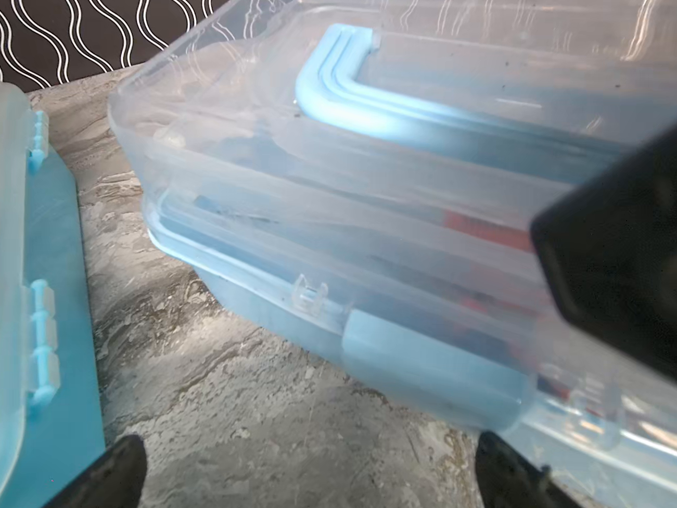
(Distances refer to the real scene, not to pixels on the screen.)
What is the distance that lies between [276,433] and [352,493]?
0.129 feet

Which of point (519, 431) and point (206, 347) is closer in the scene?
point (519, 431)

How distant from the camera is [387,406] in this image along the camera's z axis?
0.167m

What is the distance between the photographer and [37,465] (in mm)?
115

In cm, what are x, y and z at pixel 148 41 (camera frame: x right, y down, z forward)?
(-24.2, -25.2, 40.4)

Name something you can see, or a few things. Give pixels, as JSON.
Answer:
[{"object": "blue-handled toolbox", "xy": [442, 30]}]

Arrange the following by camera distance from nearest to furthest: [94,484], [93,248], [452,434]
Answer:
1. [94,484]
2. [452,434]
3. [93,248]

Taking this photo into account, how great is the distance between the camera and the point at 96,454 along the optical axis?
15.8 centimetres

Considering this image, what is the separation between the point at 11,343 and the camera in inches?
4.62

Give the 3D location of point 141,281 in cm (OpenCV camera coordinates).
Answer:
(-12.7, 1.6, 21.8)

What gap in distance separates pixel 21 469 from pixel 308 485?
102 millimetres

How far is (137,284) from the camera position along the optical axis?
217 millimetres

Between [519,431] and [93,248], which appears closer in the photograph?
[519,431]

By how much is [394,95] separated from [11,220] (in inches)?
6.70

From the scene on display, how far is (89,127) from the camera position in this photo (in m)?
0.322

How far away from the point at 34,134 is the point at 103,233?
7.7 centimetres

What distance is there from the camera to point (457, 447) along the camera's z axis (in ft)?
0.519

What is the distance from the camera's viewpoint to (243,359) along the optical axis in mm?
185
